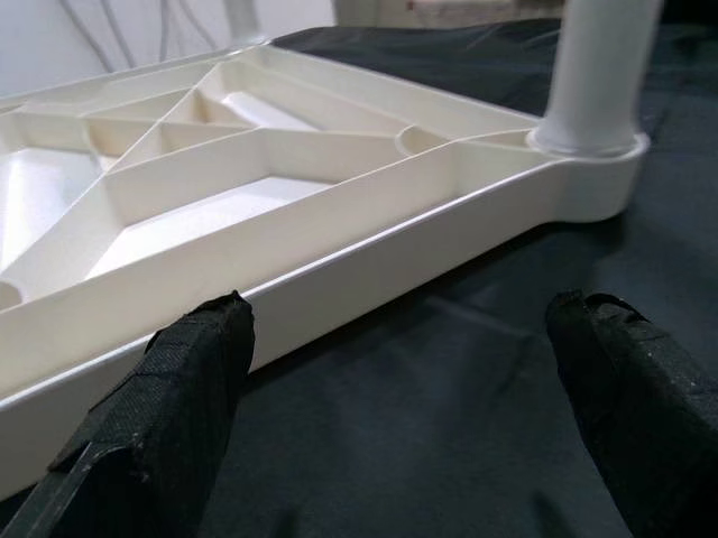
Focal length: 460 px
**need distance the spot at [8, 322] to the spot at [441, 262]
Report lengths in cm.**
15 centimeters

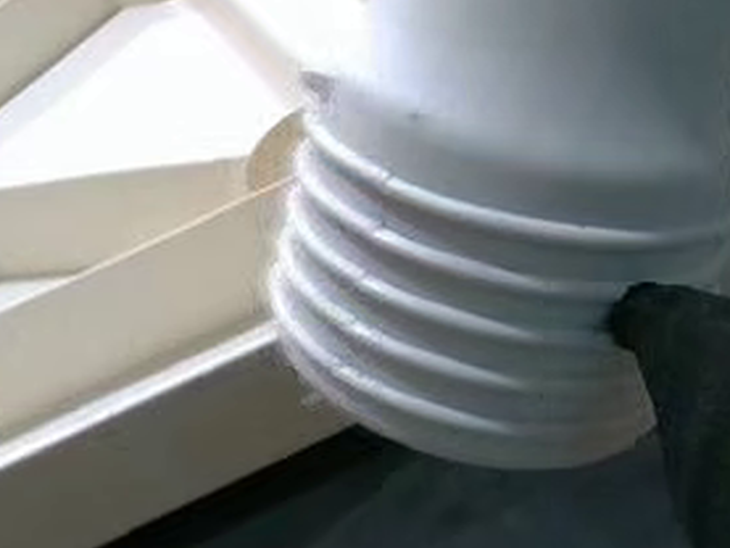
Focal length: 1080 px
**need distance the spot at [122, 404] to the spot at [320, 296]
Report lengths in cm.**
10 centimeters

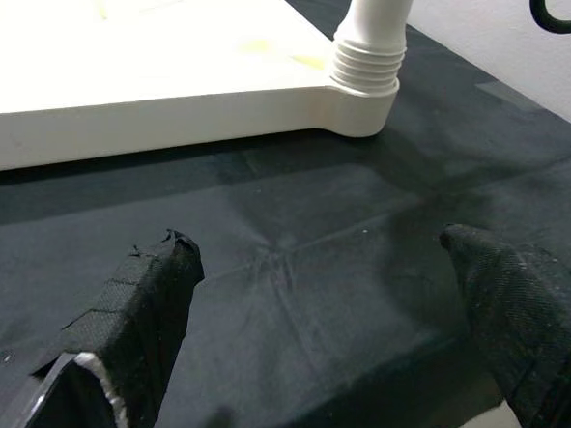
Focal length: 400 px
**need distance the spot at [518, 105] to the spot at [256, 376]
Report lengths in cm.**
38 centimeters

